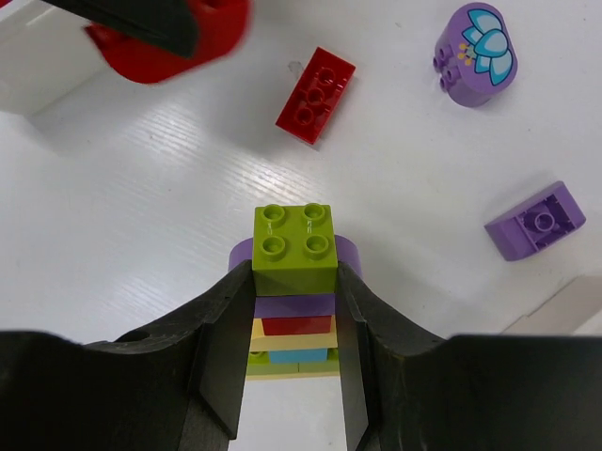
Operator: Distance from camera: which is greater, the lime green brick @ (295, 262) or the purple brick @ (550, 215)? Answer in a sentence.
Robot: Of the pair the lime green brick @ (295, 262) and the purple brick @ (550, 215), the one farther out is the purple brick.
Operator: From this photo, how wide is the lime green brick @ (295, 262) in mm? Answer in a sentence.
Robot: Side to side, the width of the lime green brick @ (295, 262) is about 31 millimeters.
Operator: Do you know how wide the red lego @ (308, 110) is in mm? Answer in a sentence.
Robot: For the red lego @ (308, 110), the width is 31 millimeters.
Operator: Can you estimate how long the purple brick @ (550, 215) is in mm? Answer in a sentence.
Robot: The maximum extent of the purple brick @ (550, 215) is roughly 60 millimeters.
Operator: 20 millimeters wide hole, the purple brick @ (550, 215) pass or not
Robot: no
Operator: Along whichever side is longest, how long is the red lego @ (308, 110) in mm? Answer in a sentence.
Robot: Based on the photo, the length of the red lego @ (308, 110) is estimated at 63 millimeters.
